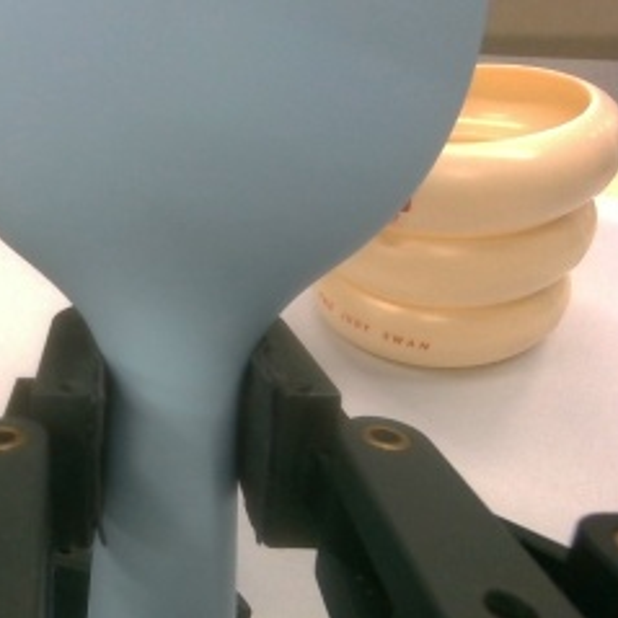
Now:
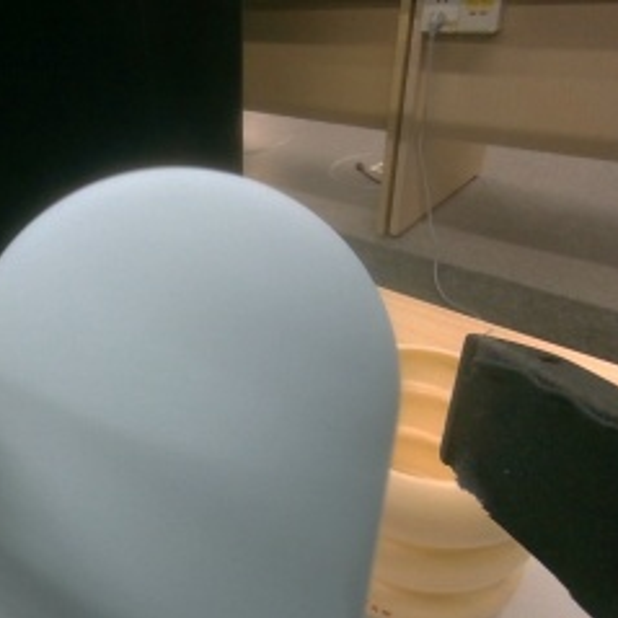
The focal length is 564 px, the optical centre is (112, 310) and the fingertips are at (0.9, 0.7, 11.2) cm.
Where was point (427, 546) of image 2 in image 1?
[470, 236]
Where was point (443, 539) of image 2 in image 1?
[496, 218]
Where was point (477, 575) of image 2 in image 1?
[531, 273]
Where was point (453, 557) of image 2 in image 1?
[506, 246]
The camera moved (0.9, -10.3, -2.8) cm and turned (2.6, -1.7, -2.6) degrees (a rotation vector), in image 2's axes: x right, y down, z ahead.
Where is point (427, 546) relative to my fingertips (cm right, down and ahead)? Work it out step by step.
In image 1: (470, 236)
Lens distortion: small
With the camera's turn undone = (470, 236) rotated by (-2.6, 1.7, 2.6) degrees = (495, 278)
Disparity in y = 278 − 546 = -268 px
Pixels from centre = 278 − 310 = -32 px
Depth = (focal length × move down − pixels from centre × move ahead) / disparity = (564 × (-10.3) − (-32) × (-2.8)) / (-268) = (-5809.2 − 89.6) / (-268) = -5898.8 / (-268) = 22.0 cm
Right of the camera = (x − centre x) × depth / focal length = (427 − 112) × 22.0 / 564 = 12.3 cm
Down from the camera = (y − centre y) × depth / focal length = (546 − 310) × 22.0 / 564 = 9.2 cm
From the fingertips = (right, down, depth) − fingertips = (12.3, 9.2, 22.0) − (0.9, 0.7, 11.2) = (11.4, 8.5, 10.8) cm
Between the fingers? no
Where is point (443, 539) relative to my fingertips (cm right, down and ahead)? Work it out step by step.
In image 1: (496, 218)
Lens distortion: small
With the camera's turn undone = (496, 218) rotated by (-2.6, 1.7, 2.6) degrees = (522, 261)
Disparity in y = 261 − 539 = -278 px
Pixels from centre = 261 − 310 = -49 px
Depth = (focal length × move down − pixels from centre × move ahead) / disparity = (564 × (-10.3) − (-49) × (-2.8)) / (-278) = (-5809.2 − 137.2) / (-278) = -5946.4 / (-278) = 21.4 cm
Right of the camera ≈ 12.7 cm
Down from the camera ≈ 8.8 cm
From the fingertips = (right, down, depth) − fingertips = (12.7, 8.8, 21.4) − (0.9, 0.7, 11.2) = (11.8, 8.1, 10.2) cm
Between the fingers? no
